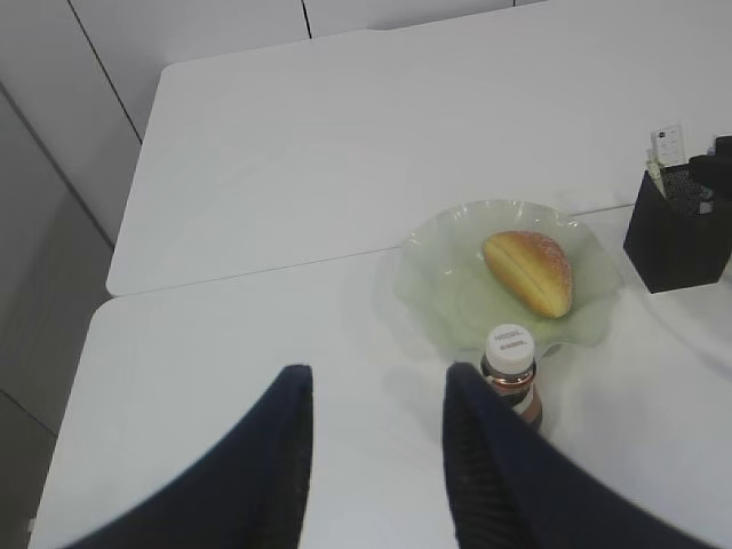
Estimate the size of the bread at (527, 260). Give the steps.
Actual size ≈ 10.2 cm
Edge pixels: (500, 233), (571, 304)
Apparent size = √((571 − 500)² + (304 − 233)²) = 100 px
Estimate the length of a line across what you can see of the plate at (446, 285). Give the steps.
Actual size ≈ 21.7 cm
Edge pixels: (394, 288), (615, 269)
Apparent size = √((615 − 394)² + (288 − 269)²) = 222 px
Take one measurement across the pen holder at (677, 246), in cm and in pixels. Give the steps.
Actual size ≈ 12.1 cm
Edge pixels: (677, 167), (677, 287)
Apparent size = 287 − 167 = 120 px
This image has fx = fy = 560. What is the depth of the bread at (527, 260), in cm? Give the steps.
Depth = focal length × actual size / apparent size = 560 × 10.2 / 100 = 57.1 cm
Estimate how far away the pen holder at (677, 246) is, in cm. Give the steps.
Depth = focal length × actual size / apparent size = 560 × 12.1 / 120 = 56.5 cm
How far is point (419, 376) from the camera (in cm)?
55.3
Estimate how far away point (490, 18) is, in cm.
104.6
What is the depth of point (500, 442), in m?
0.086
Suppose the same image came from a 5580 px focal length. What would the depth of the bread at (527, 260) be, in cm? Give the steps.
Depth = focal length × actual size / apparent size = 5580 × 10.2 / 100 = 569.2 cm
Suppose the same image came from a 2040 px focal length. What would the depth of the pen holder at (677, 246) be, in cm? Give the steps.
Depth = focal length × actual size / apparent size = 2040 × 12.1 / 120 = 205.7 cm
